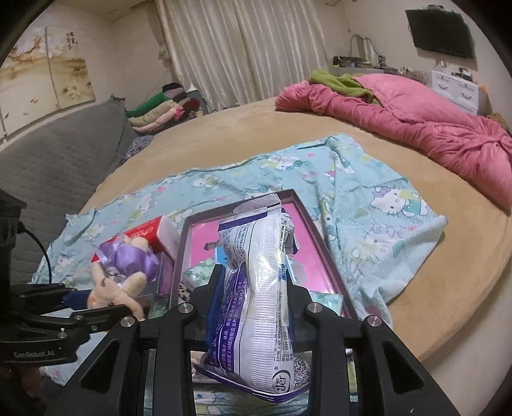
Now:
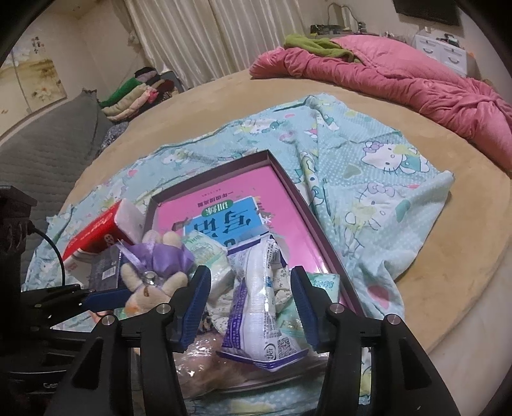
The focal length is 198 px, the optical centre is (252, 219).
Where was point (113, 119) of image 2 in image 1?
[138, 130]
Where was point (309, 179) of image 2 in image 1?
[326, 219]
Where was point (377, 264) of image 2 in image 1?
[373, 289]
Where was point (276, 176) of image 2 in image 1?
[298, 212]
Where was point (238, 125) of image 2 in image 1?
[264, 159]
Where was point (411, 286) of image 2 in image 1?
[400, 309]
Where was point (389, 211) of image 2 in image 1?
[387, 248]
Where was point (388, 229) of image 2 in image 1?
[385, 263]
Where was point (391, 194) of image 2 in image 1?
[391, 235]
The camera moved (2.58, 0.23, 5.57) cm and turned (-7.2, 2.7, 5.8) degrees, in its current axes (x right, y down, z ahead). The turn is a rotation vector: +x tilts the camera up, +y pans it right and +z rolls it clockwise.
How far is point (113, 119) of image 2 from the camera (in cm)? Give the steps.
Match in image 1: (138, 130)
Lens distortion: too large to triangulate
Estimated depth ≈ 133.9 cm
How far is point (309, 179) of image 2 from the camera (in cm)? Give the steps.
Match in image 1: (326, 219)
Lens distortion: small
Without the rotation = (326, 219) rotated by (7.2, -2.7, -5.8) degrees = (315, 187)
Disparity in y = 187 - 179 = 8 px, too small to triangulate
Estimated depth ≈ 24.5 cm
